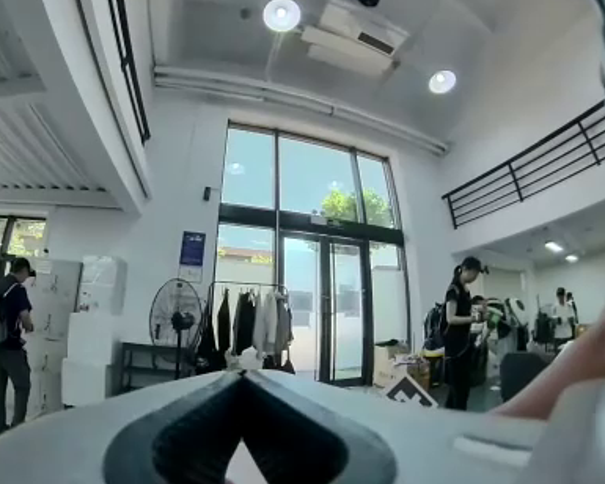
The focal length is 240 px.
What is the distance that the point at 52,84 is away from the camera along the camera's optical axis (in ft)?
2.56

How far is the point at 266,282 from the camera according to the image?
3348mm

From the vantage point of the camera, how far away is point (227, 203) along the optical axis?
133.09 inches

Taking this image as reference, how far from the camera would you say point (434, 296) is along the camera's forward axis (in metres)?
4.24

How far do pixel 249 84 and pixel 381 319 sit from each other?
442.6 cm

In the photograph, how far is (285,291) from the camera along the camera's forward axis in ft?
11.11

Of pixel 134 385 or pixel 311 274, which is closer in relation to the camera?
pixel 134 385

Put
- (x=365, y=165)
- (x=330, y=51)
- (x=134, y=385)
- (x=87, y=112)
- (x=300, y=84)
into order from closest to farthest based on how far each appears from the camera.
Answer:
(x=87, y=112)
(x=134, y=385)
(x=330, y=51)
(x=300, y=84)
(x=365, y=165)

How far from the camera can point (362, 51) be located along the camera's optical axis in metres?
3.32

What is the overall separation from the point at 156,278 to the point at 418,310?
4.18 m

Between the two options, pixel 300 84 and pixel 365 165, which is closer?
pixel 300 84

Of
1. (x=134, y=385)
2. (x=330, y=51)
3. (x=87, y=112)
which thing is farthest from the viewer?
(x=330, y=51)

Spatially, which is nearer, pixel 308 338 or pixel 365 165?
pixel 308 338

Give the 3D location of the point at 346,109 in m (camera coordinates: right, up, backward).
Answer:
(0.868, 2.388, -4.117)

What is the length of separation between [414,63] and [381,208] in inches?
116.64

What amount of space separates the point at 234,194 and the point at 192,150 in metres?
0.93

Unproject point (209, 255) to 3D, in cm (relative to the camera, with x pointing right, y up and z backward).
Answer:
(-116.3, -16.4, -282.2)

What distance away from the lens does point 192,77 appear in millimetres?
3127

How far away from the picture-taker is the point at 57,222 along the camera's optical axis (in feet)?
6.69

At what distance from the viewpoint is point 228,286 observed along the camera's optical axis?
286.6 centimetres

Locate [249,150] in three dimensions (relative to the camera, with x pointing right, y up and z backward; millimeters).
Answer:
(-861, 1587, -3853)

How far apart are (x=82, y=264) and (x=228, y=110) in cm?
326.6

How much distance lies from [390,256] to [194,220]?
11.350ft
